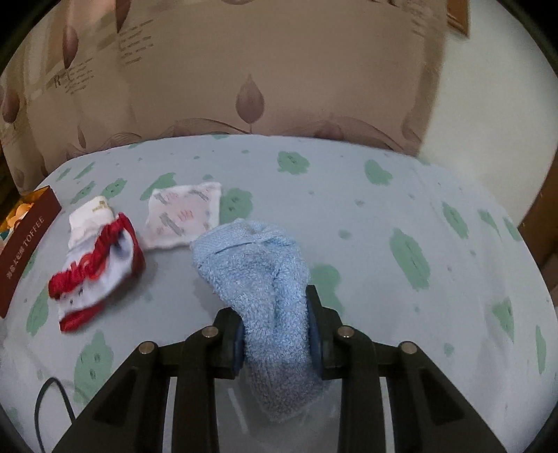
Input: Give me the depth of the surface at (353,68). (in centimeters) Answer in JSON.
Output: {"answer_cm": 24}
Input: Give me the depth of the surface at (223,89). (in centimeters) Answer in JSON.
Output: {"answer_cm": 30}
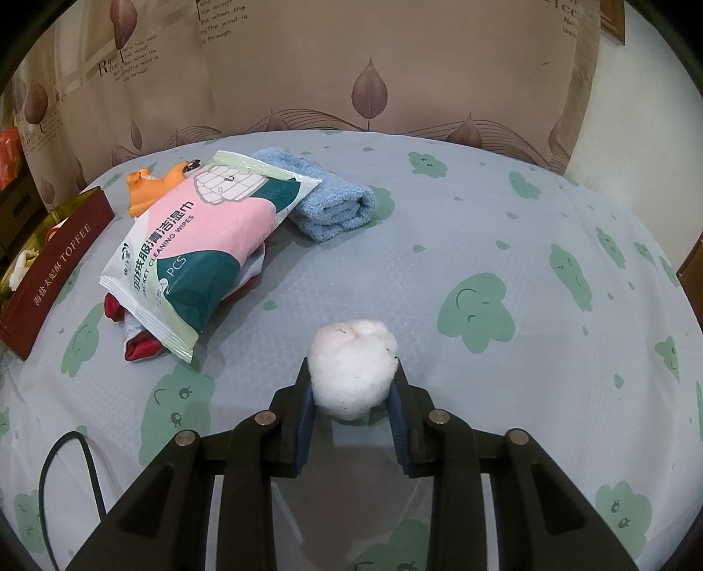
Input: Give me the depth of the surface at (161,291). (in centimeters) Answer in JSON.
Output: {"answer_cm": 10}
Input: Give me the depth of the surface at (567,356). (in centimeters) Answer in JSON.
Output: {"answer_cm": 12}
